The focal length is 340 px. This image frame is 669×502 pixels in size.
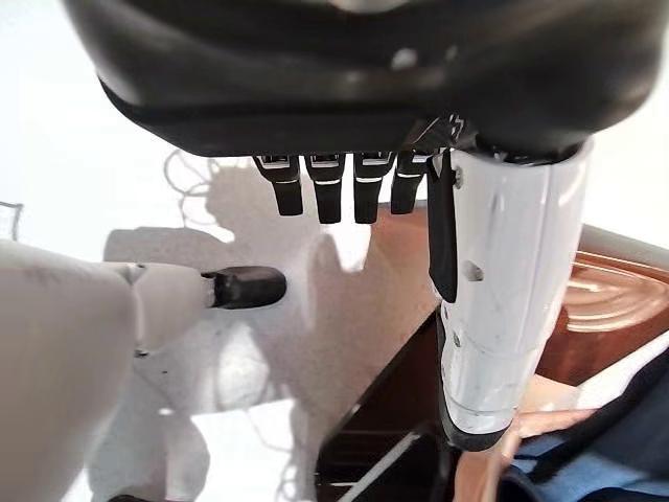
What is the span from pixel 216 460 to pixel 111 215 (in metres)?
0.370

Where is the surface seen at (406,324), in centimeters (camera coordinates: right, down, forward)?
(10.5, 13.1, 56.3)

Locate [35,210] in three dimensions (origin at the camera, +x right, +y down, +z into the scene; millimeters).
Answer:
(-407, -47, 445)

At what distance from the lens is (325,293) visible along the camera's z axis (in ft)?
1.744

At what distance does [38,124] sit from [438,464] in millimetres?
613

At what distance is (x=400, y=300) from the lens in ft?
1.848

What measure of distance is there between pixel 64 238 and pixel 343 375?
43.6 centimetres

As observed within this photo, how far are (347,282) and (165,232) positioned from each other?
277mm

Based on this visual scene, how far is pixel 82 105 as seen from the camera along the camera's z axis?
0.466 metres

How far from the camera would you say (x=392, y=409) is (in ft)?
1.238

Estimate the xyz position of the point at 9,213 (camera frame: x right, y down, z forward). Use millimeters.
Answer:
(-435, -43, 439)

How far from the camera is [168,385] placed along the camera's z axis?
0.466 meters

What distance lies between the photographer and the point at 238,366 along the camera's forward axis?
0.491 meters

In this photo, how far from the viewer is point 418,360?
31.6cm

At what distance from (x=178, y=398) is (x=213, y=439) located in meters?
0.077

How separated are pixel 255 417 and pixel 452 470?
13.44 inches

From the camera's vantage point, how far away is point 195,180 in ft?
1.621

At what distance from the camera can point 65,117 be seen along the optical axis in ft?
1.509
